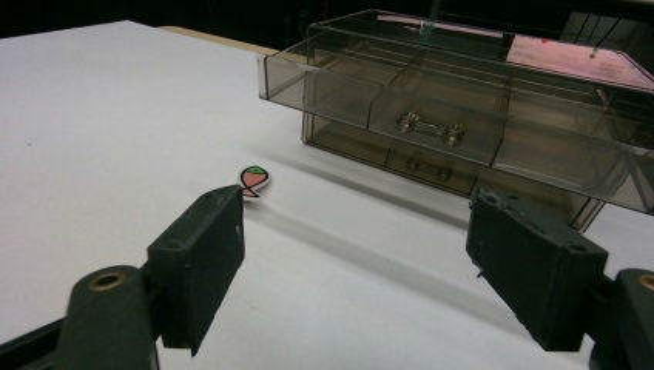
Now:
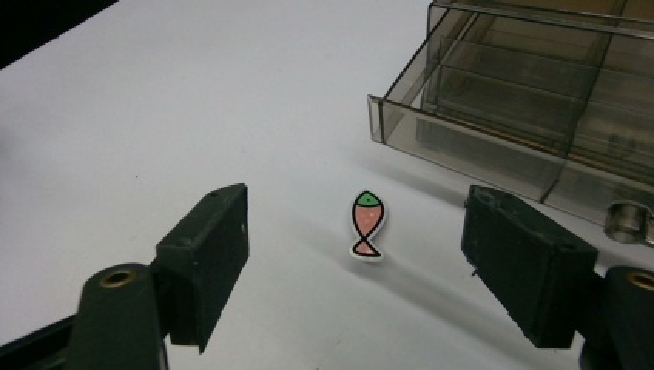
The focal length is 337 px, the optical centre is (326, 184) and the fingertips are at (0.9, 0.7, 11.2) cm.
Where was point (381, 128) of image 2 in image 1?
[266, 83]
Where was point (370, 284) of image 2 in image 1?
[254, 223]
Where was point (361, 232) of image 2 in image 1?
[246, 186]
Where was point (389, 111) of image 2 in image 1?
[273, 64]
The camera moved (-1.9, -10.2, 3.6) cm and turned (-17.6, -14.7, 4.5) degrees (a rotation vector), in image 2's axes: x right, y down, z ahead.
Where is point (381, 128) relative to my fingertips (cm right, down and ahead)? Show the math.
Same point in image 1: (266, 83)
Lens distortion: small
Corrected for the turn = (266, 83) rotated by (17.6, 14.7, -4.5) degrees = (338, -40)
Shift in y = -40 - 128 = -168 px
Pixels from centre = -40 - 184 = -224 px
Depth = (focal length * move down - pixels from centre * move ahead) / shift = (337 * (-10.2) - (-224) * 3.6) / (-168) = (-3437.4 - (-806.4)) / (-168) = -2631 / (-168) = 15.7 cm
Right of the camera = (x - centre x) * depth / focal length = (381 - 326) * 15.7 / 337 = 2.6 cm
Down from the camera = (y - centre y) * depth / focal length = (128 - 184) * 15.7 / 337 = -2.6 cm
From the fingertips = (right, down, depth) - fingertips = (2.6, -2.6, 15.7) - (0.9, 0.7, 11.2) = (1.7, -3.3, 4.5) cm
Is that point where the fingertips would close? no
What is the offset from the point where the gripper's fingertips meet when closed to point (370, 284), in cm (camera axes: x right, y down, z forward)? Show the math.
Same point in image 1: (254, 223)
Lens distortion: small
Corrected for the turn = (254, 223) rotated by (17.6, 14.7, -4.5) degrees = (341, 120)
Shift in y = 120 - 284 = -164 px
Pixels from centre = 120 - 184 = -64 px
Depth = (focal length * move down - pixels from centre * move ahead) / shift = (337 * (-10.2) - (-64) * 3.6) / (-164) = (-3437.4 - (-230.4)) / (-164) = -3207 / (-164) = 19.6 cm
Right of the camera = (x - centre x) * depth / focal length = (370 - 326) * 19.6 / 337 = 2.6 cm
Down from the camera = (y - centre y) * depth / focal length = (284 - 184) * 19.6 / 337 = 5.8 cm
From the fingertips = (right, down, depth) - fingertips = (2.6, 5.8, 19.6) - (0.9, 0.7, 11.2) = (1.7, 5.1, 8.4) cm
Is that point where the fingertips would close? no
